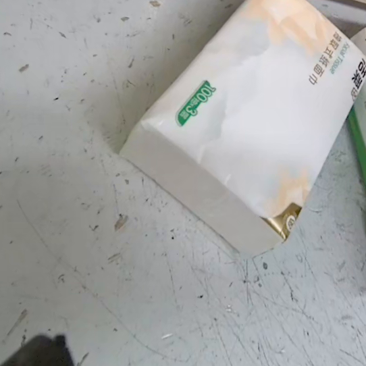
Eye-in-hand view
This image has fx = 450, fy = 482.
Is the spot at (51, 132) less than 200 mm from the camera? -> No
From the spot at (279, 340), how far is the spot at (119, 103)? Roughly is fine. -> 152 mm
Range to the spot at (75, 141)? Roughly is fine. -> 254 mm
